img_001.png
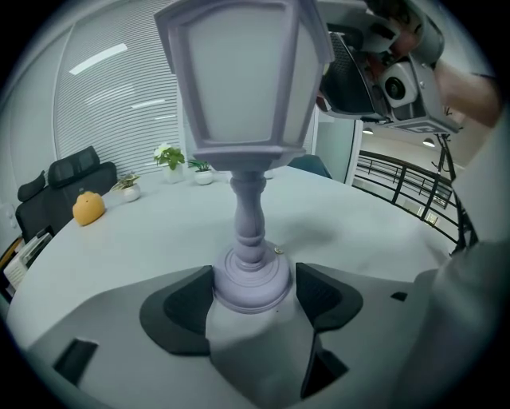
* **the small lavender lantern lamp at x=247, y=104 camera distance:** 0.038 m
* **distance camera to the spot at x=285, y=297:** 0.086 m
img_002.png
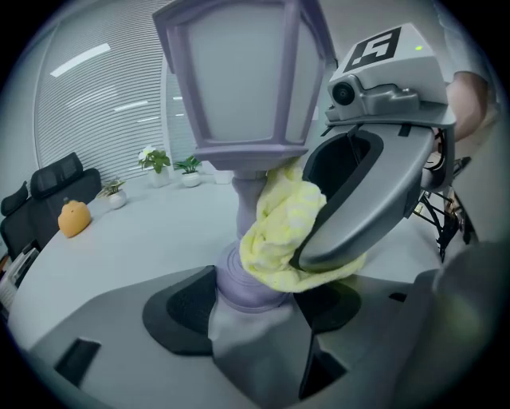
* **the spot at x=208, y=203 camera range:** 0.253 m
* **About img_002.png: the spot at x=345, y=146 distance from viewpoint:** 0.073 m
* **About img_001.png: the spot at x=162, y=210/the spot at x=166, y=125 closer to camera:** The spot at x=162, y=210
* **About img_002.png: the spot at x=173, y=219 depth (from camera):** 0.193 m
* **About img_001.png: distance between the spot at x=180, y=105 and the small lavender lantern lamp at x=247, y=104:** 0.878 m
